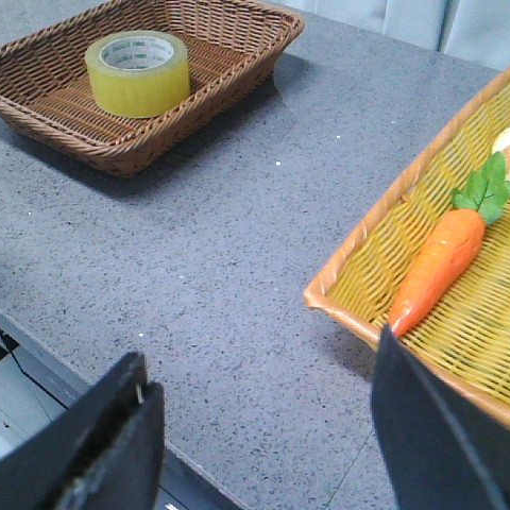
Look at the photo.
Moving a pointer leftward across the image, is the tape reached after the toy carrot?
yes
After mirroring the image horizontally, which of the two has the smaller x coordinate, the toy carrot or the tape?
the toy carrot
